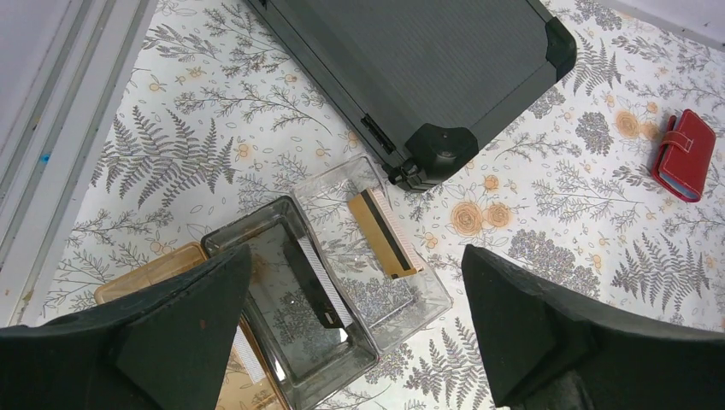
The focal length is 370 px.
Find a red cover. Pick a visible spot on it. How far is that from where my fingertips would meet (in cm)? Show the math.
Where the fingertips would meet: pixel (358, 255), depth ~ 14.9 cm
Red cover: pixel (680, 166), depth ~ 47.7 cm
Ahead = object depth - fingertip depth = 47.7 - 14.9 = 32.8 cm
Right of the fingertips ~ 41.8 cm
Down from the fingertips ~ -7.4 cm
Distance = sqrt(ahead**2 + right**2 + down**2) = sqrt(32.8**2 + 41.8**2 + (-7.4)**2) = 53.6 cm
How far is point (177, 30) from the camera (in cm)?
38.3
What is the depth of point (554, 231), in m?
0.440
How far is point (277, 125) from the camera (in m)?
0.387
